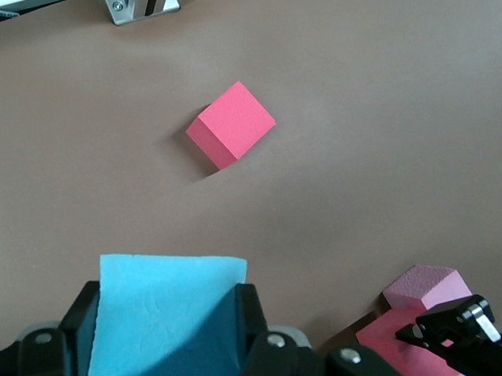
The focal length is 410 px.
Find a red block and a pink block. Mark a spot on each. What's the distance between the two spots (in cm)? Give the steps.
Red block: pixel (420, 367), depth ≈ 38.2 cm
Pink block: pixel (232, 124), depth ≈ 40.7 cm
Gap across the image ≈ 29.2 cm
Depth gap = 40.7 - 38.2 = 2.5 cm
Distance = sqrt(gap across the image^2 + depth gap^2) = sqrt(29.2^2 + 2.5^2) = 29.3 cm
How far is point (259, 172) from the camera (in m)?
0.469
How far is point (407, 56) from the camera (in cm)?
55.0
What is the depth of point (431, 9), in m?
0.575
